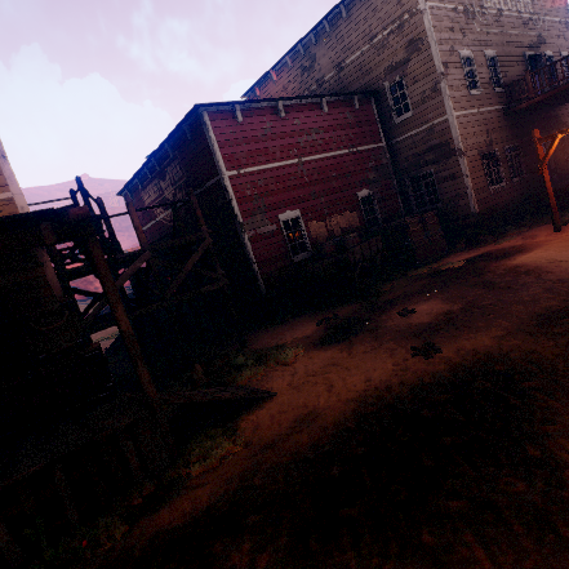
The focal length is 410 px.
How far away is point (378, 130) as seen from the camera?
17.4 meters

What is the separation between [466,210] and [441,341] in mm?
10677

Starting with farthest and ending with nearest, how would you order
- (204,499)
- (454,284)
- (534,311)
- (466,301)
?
(454,284) > (466,301) > (534,311) > (204,499)

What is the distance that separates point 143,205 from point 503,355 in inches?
682

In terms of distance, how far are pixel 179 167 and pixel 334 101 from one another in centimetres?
648

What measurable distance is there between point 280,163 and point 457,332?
365 inches

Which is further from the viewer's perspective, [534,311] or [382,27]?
[382,27]

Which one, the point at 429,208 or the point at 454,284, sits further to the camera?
the point at 429,208

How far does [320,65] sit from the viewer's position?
19.6m

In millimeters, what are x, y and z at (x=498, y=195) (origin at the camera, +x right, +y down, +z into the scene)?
(8901, -3699, 16917)

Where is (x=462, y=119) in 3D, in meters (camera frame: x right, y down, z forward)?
(6.88, -6.38, 15.85)

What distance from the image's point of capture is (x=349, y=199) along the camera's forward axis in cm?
1614

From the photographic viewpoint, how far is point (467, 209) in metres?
16.1

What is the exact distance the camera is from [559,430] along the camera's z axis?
395 centimetres

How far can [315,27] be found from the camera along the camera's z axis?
744 inches

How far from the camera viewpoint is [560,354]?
5.41 meters

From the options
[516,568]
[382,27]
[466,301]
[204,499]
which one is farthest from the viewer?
[382,27]

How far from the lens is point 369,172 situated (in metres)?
16.9

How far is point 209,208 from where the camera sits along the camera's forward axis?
1455 cm

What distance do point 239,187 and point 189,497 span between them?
10245 millimetres

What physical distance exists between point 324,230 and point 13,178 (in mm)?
9716

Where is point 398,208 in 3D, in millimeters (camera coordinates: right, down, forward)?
(4915, -3288, 17742)

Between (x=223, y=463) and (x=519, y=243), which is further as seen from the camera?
(x=519, y=243)
